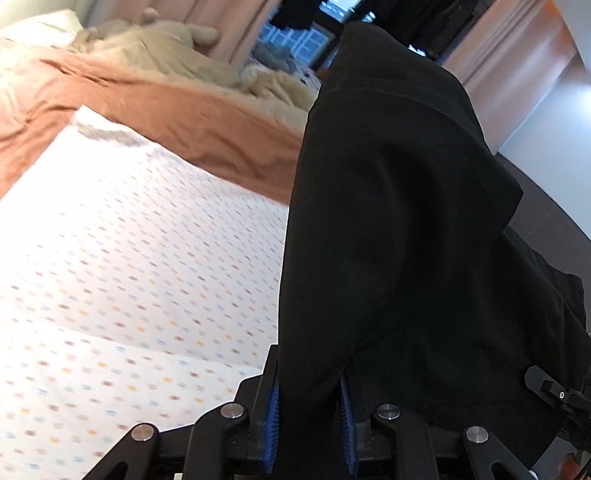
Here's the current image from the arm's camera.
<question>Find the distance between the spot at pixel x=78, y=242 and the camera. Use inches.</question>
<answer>The camera is 14.3 in from the spot at pixel x=78, y=242.</answer>
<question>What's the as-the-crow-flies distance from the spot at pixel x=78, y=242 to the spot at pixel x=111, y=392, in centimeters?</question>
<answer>It's about 23.7 cm.</answer>
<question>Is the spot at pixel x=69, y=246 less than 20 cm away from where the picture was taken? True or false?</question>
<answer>False.</answer>
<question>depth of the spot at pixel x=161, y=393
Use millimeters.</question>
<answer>It's about 283 mm away.</answer>
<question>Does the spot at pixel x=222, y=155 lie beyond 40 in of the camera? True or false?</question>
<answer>False.</answer>
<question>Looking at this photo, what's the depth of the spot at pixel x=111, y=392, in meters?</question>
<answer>The spot at pixel x=111, y=392 sits about 0.248 m away.</answer>
